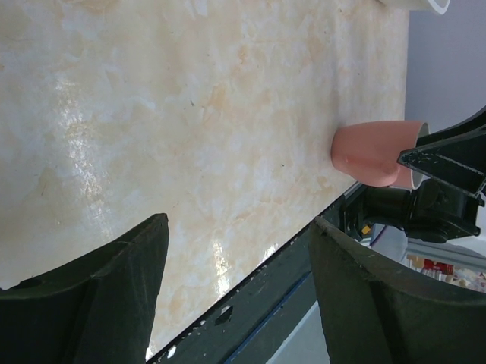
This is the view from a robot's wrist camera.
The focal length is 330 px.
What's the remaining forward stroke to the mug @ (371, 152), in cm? 19.7 cm.
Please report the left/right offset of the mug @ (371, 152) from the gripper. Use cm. Right 16.1 cm.
